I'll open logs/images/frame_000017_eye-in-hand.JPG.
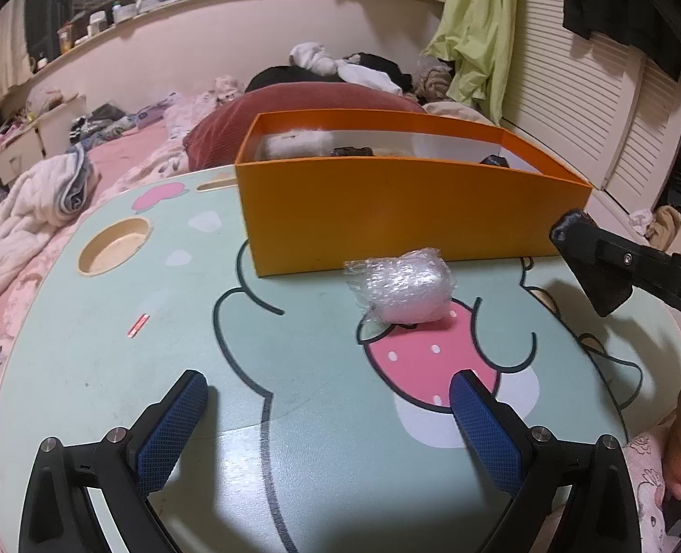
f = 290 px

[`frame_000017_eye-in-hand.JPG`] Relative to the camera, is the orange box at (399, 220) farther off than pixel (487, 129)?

No.

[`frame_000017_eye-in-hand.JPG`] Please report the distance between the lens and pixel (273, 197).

125 mm.

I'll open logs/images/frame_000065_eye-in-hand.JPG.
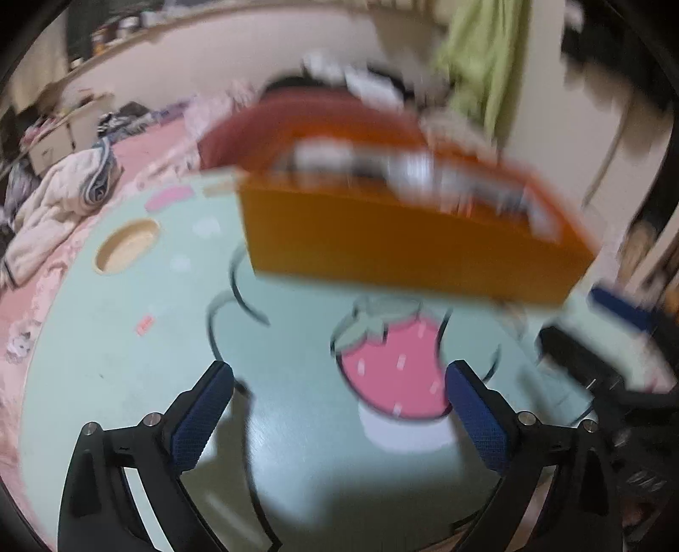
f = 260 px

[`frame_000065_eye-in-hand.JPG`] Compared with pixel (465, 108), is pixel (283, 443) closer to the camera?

Yes.

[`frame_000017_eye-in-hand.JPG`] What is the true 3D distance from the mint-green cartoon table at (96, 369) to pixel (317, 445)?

125 mm.

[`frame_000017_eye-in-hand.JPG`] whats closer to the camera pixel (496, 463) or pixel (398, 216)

Pixel (496, 463).

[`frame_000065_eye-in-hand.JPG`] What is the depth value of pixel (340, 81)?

792 mm.

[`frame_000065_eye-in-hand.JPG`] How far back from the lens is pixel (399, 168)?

174 mm.

